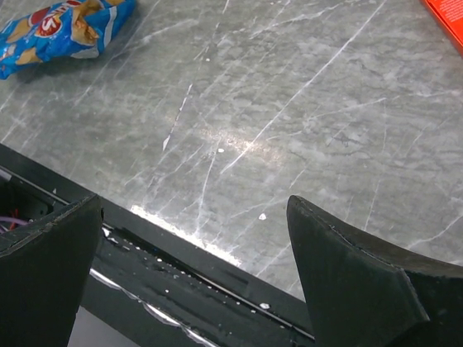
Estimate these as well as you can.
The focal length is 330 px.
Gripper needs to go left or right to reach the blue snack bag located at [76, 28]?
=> left
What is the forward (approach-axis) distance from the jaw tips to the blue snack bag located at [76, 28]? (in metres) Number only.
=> 0.345
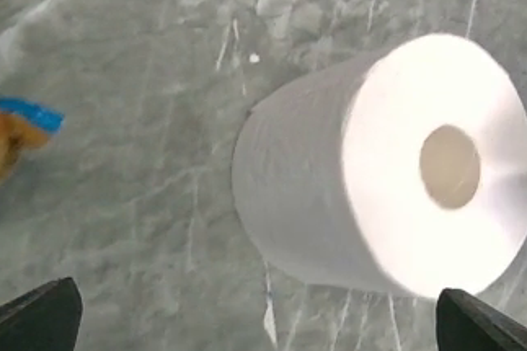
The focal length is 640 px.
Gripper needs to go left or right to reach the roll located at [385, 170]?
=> right
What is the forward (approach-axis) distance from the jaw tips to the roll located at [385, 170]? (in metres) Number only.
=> 0.094
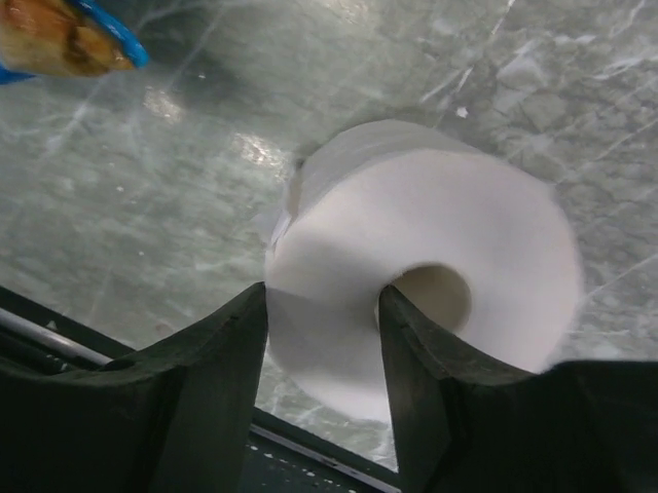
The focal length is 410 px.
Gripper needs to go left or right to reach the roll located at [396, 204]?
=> right
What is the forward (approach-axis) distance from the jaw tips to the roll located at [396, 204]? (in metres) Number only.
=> 0.012
